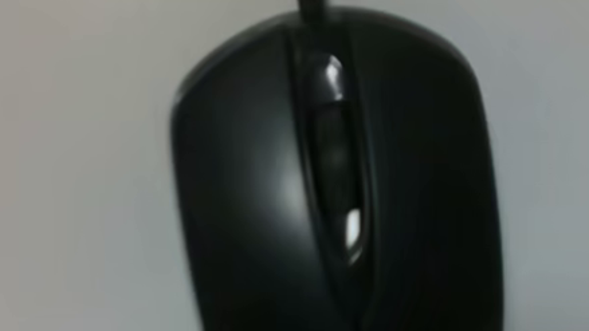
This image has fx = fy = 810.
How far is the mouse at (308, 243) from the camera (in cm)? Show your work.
True span ≈ 5.8 cm
Edge pixels: (188, 260), (498, 218)
Apparent span = √((498 - 188)² + (260 - 218)²) = 313 px
Distance from the camera = focal length × true span / apparent span = 810 × 5.8 / 313 = 15.0 cm
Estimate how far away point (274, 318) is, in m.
0.15
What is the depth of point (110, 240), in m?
0.17
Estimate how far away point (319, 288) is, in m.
0.14
